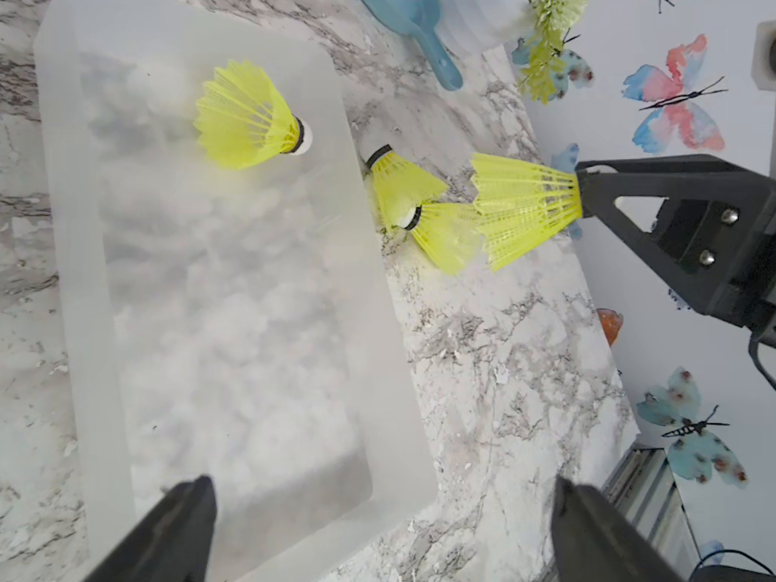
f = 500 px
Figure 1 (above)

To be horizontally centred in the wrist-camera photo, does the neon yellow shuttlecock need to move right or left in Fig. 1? right
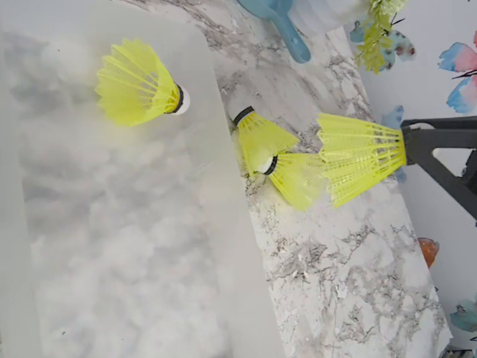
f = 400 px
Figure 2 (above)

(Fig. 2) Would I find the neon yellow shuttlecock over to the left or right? left
